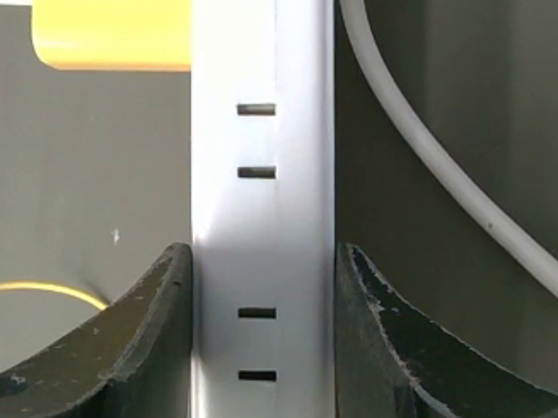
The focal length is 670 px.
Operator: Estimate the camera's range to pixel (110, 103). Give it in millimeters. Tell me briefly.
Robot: I'd say 300 millimetres.
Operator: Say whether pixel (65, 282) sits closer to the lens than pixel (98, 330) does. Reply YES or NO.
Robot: NO.
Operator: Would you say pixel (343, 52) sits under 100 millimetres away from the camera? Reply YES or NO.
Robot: NO.
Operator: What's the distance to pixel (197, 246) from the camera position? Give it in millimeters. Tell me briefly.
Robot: It's 143 millimetres away.
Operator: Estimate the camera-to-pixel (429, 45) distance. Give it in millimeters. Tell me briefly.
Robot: The camera is 180 millimetres from pixel (429, 45).
